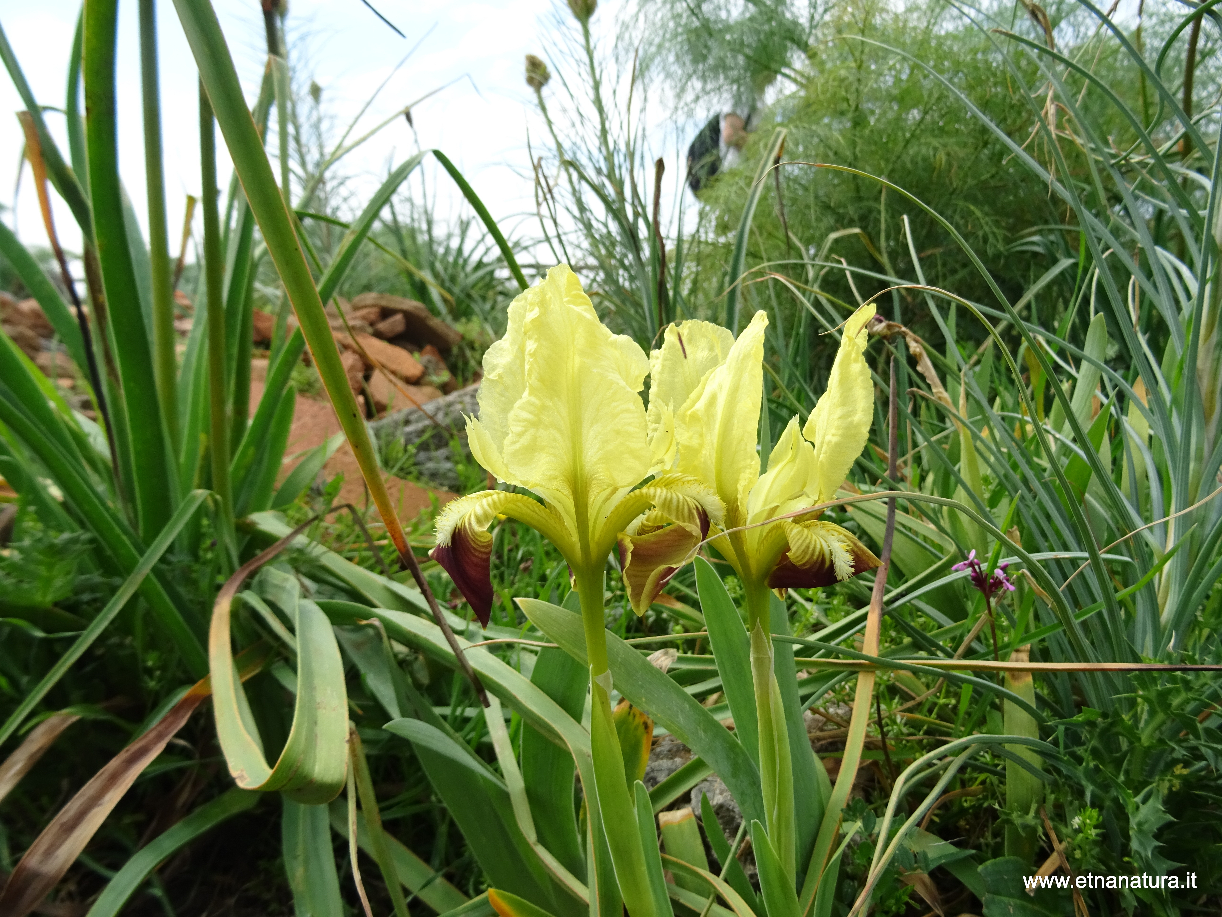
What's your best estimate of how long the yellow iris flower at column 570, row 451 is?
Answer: Approximately 7.8 centimeters.
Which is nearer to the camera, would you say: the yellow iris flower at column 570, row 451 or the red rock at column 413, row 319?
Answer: Should be the yellow iris flower.
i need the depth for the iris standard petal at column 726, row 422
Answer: 17.9 centimeters, roughly.
